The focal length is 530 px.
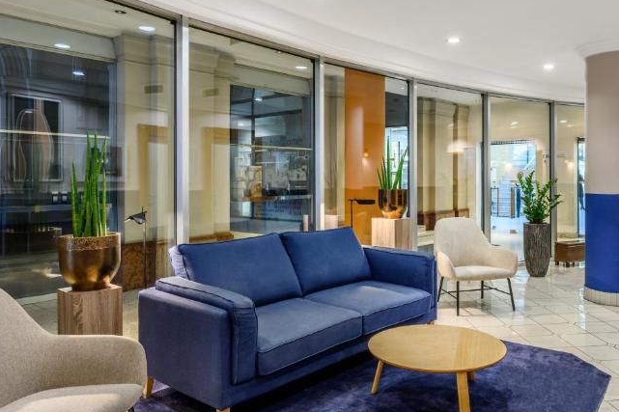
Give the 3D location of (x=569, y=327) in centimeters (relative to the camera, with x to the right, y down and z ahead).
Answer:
(222, 104, 433)

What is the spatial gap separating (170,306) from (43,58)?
1.68 m

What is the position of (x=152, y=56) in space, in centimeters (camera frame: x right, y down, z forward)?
(-111, -107, 395)

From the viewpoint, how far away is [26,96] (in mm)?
3241

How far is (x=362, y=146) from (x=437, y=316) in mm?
1916

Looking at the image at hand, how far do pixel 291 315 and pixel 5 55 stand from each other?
2175mm

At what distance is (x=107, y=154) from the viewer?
12.0 ft

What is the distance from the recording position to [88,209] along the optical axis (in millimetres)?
3142

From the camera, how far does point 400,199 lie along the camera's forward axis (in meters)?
5.42

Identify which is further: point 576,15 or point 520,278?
point 520,278

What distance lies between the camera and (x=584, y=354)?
144 inches

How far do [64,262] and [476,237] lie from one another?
12.3 ft

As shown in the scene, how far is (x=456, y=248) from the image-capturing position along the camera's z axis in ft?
17.1

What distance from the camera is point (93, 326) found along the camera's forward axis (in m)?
3.06

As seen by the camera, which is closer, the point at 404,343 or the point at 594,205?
the point at 404,343

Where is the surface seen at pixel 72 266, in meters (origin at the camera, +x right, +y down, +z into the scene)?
(-1.25, 0.33, 3.04)

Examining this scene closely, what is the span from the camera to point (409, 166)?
236 inches

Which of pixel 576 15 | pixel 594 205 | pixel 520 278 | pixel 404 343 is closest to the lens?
pixel 404 343

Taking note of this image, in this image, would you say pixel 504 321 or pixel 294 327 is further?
pixel 504 321

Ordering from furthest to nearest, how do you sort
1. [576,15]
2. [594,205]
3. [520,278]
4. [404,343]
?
[520,278], [594,205], [576,15], [404,343]

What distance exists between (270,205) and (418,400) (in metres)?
2.24

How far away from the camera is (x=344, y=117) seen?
536 cm

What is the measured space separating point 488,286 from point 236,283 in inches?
145
